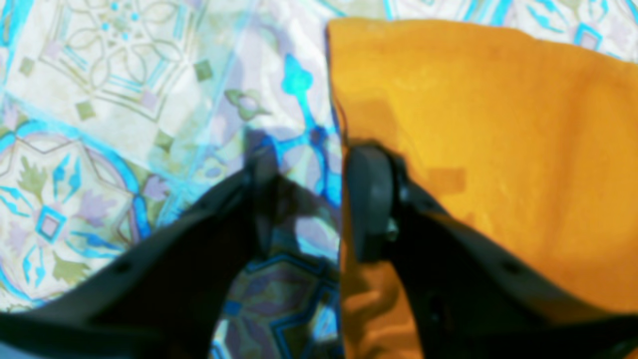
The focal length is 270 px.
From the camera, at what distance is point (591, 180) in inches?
5.10

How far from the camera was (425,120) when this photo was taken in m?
0.126

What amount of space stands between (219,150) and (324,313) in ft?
0.321

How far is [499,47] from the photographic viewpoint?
131 millimetres

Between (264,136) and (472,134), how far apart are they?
9.9 cm

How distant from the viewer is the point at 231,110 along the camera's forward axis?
0.426 feet

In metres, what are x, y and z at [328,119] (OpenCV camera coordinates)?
(0.002, -0.030, 0.131)

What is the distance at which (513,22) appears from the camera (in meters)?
0.137

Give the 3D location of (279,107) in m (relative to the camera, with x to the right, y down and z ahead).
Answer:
(-0.022, -0.036, 0.131)

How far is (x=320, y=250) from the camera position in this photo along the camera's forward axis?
137mm

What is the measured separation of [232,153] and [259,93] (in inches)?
1.26

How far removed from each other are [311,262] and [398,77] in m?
0.098

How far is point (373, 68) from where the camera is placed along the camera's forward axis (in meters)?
0.123

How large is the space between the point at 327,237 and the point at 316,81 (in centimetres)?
7.7

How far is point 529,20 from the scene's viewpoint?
0.138 m

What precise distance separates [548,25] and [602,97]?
1.80 inches

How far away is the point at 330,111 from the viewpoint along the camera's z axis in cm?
13.0

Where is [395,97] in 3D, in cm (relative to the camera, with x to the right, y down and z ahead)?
(3.3, -3.9, 12.5)
